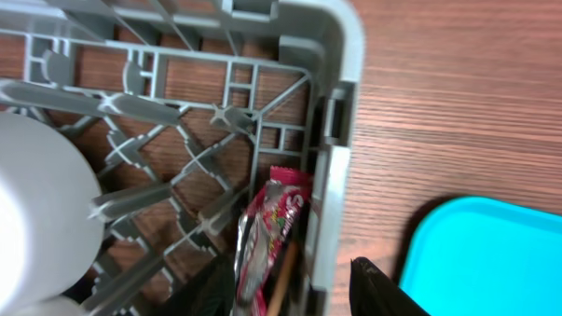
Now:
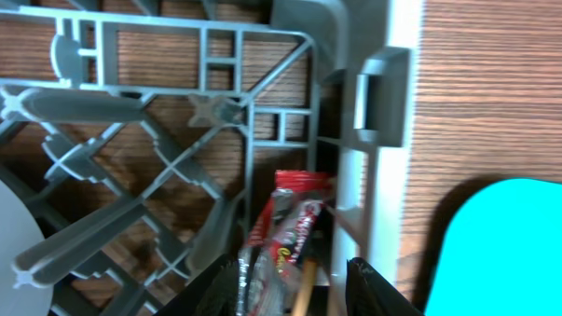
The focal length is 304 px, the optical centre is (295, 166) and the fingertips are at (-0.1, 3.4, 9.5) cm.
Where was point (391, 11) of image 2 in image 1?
[344, 55]
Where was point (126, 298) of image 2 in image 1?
[148, 260]
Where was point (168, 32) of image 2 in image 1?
[204, 63]
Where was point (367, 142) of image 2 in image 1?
[329, 144]
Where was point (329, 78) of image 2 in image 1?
[317, 103]
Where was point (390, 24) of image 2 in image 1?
[343, 64]
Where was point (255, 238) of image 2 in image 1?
[251, 210]
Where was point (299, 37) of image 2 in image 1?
[301, 72]
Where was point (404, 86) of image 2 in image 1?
[353, 106]
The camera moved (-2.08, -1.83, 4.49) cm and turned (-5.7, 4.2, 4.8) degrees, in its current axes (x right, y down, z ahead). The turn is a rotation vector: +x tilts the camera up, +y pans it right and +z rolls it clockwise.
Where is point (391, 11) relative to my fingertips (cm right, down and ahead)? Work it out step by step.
In image 1: (344, 55)
Lens distortion: small
Without the rotation = (344, 55) rotated by (5.7, -4.2, -4.8) degrees = (312, 17)
Parallax in x = 312 - 391 = -79 px
Pixels from centre = 312 - 295 = 17 px
Depth = (focal length · move right - pixels from centre · move ahead) / parallax = (304 · (-2.08) - 17 · 4.49) / (-79) = (-632.32 - 76.33) / (-79) = -708.65 / (-79) = 9.0 cm
Right of the camera = (x - centre x) · depth / focal length = (391 - 295) · 9.0 / 304 = 2.8 cm
Down from the camera = (y - centre y) · depth / focal length = (11 - 166) · 9.0 / 304 = -4.6 cm
Offset = (right, down, depth) - fingertips = (2.8, -4.6, 9.0) - (-0.1, 3.4, 9.5) = (2.9, -8.0, -0.5) cm
If I closed now, would that point be between the fingertips? no
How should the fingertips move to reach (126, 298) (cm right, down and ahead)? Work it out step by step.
In image 1: (148, 260)
Lens distortion: small
Without the rotation = (148, 260) rotated by (5.7, -4.2, -4.8) degrees = (131, 244)
Parallax in y = 244 - 298 = -54 px
Pixels from centre = 244 - 166 = 78 px
Depth = (focal length · move down - pixels from centre · move ahead) / parallax = (304 · (-1.83) - 78 · 4.49) / (-54) = (-556.32 - 350.22) / (-54) = -906.54 / (-54) = 16.8 cm
Right of the camera ≈ -9.5 cm
Down from the camera ≈ 7.4 cm
Offset = (right, down, depth) - fingertips = (-9.5, 7.4, 16.8) - (-0.1, 3.4, 9.5) = (-9.4, 4.0, 7.3) cm
If I closed now, would that point be between the fingertips? no
